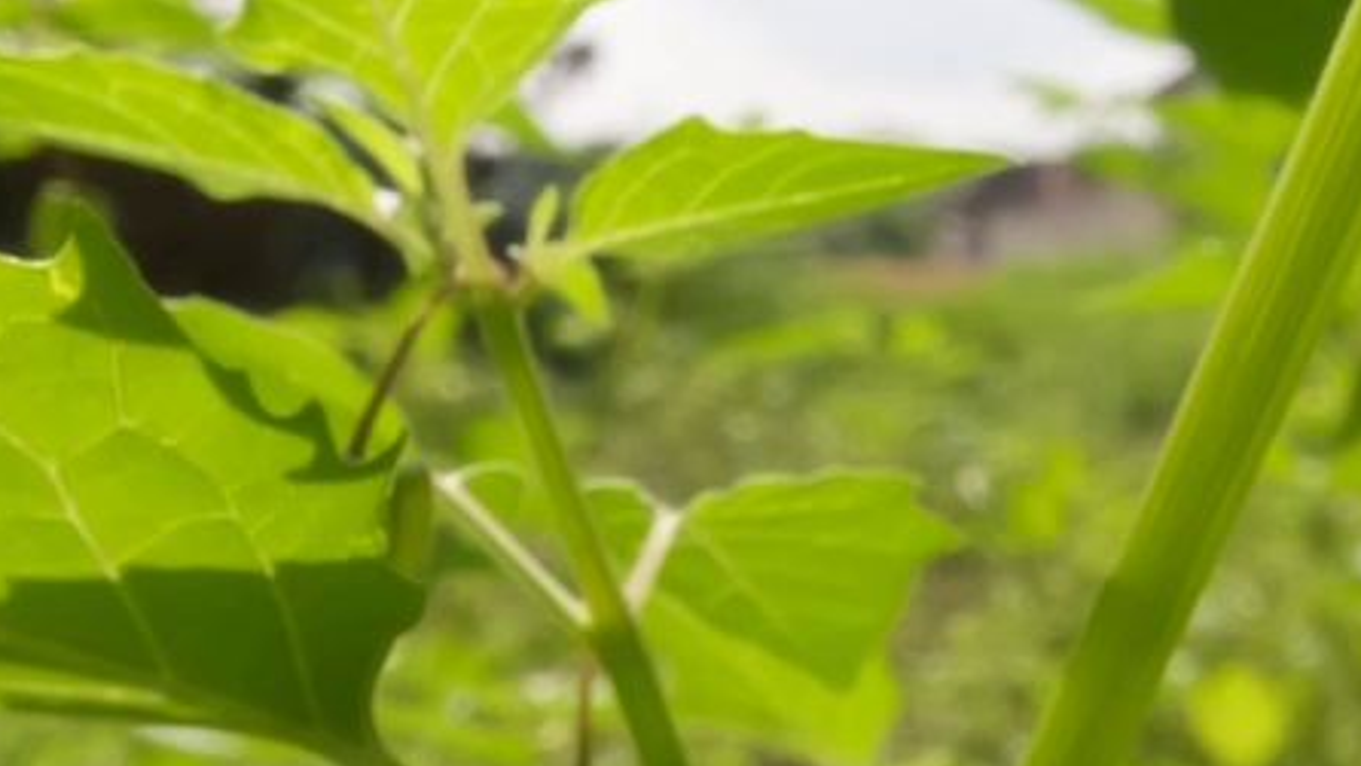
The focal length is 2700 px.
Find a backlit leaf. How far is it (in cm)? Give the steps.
Location: (746, 187)
Edge pixels: (572, 215), (1002, 163)
Size in pixels = √((1002 - 572)² + (215 - 163)²) = 433 px
Actual size ≈ 1.8 cm
Depth = focal length · actual size / size in pixels = 2700 · 1.8 / 433 = 11.2 cm
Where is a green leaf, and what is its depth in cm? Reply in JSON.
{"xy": [126, 114], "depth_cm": 10.5}
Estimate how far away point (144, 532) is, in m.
0.092
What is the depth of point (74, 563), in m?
0.092
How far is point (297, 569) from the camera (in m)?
0.094
